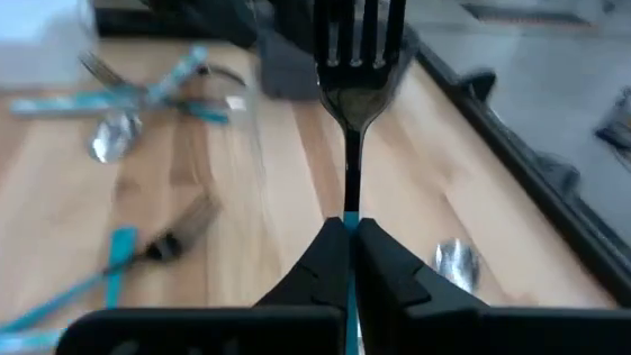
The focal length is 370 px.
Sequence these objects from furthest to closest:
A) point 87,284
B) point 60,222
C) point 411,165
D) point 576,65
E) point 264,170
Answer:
point 576,65, point 411,165, point 264,170, point 60,222, point 87,284

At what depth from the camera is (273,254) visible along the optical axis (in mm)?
290

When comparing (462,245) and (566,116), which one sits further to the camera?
(566,116)

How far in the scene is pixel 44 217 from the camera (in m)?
0.283

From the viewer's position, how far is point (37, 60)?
373 millimetres

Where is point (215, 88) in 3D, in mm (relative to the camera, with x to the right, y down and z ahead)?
(-123, -110, 449)

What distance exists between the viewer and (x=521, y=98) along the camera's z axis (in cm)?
251.0

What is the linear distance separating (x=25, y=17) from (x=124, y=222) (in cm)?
26.9

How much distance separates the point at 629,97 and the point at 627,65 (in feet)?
2.884

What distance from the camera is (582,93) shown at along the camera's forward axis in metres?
2.689

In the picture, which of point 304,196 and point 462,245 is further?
point 304,196

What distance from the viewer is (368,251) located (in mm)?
83

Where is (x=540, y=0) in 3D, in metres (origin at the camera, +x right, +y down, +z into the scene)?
(2.673, -2.107, 4.264)

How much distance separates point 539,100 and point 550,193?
101.54 inches

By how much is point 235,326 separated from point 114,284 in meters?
0.260

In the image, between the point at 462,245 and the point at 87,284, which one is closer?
the point at 87,284

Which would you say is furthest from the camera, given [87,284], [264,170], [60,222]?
[264,170]

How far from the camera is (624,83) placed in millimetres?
2888

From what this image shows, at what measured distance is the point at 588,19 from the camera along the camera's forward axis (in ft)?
13.074

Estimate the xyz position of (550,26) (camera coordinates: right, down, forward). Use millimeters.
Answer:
(2447, -1576, 3741)

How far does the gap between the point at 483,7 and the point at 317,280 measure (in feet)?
14.694

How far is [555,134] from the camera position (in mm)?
2208

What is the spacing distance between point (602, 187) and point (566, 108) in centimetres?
84.3
